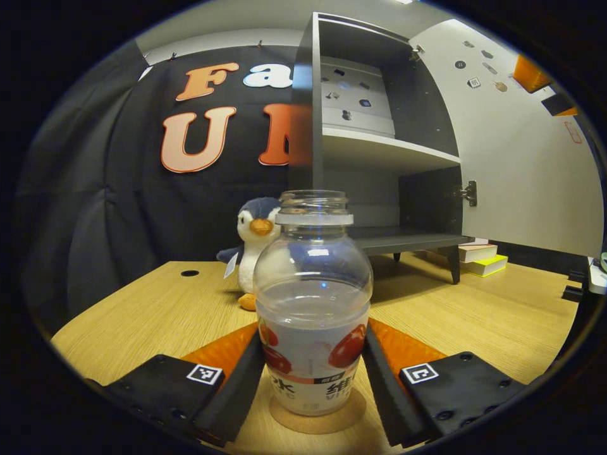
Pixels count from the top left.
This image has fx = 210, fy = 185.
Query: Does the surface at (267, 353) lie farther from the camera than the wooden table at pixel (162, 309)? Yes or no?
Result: No
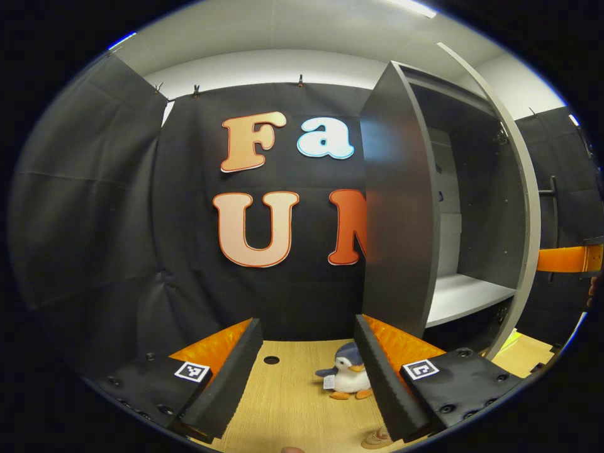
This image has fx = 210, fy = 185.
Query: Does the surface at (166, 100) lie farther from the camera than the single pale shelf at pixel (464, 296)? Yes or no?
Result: Yes
